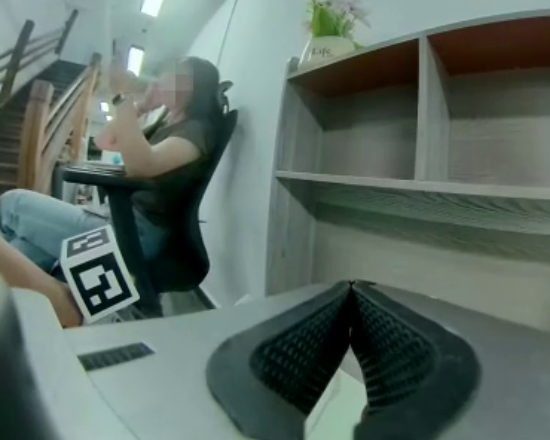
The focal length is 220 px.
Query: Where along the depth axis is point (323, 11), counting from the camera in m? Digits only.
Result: 0.32
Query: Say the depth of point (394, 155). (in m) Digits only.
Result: 0.37
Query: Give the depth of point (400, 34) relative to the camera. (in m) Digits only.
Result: 0.32
